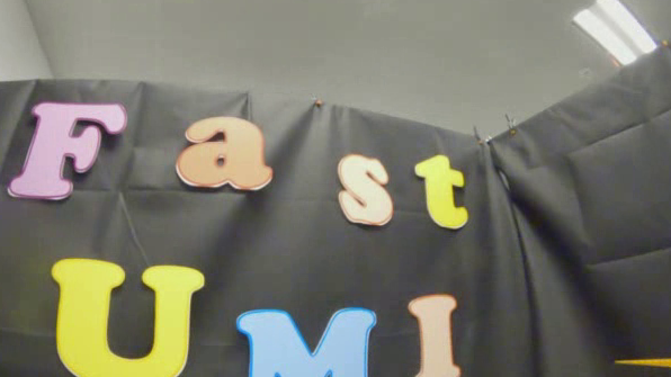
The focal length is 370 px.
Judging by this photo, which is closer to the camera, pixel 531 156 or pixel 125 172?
pixel 125 172

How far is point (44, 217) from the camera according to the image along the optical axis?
0.620m

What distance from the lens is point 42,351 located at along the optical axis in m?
0.469

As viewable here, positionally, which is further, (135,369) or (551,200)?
(551,200)

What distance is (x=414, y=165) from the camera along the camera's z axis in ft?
4.040

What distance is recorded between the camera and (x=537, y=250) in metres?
1.067

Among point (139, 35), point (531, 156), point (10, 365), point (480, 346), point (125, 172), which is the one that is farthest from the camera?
point (139, 35)

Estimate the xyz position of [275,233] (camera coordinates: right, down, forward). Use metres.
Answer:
(-0.148, 0.126, 0.871)

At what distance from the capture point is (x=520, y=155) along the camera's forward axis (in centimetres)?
130.9

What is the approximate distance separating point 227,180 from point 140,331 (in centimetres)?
47.3

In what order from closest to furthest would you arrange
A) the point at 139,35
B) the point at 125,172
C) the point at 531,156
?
the point at 125,172 < the point at 531,156 < the point at 139,35

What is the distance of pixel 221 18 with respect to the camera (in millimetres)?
1778

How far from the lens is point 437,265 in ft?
3.411

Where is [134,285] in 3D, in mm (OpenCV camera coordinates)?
(-427, 231, 656)

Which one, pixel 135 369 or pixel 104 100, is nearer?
pixel 135 369

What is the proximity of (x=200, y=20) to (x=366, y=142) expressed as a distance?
1356mm

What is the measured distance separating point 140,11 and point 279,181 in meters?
1.557

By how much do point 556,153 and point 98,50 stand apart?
2410 millimetres

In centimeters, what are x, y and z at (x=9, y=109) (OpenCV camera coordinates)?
(-90.9, -31.5, 70.3)

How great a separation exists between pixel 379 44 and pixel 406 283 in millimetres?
1738

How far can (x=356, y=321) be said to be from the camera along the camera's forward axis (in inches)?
32.77

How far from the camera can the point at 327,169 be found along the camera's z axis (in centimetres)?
105.7

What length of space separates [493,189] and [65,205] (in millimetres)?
1375
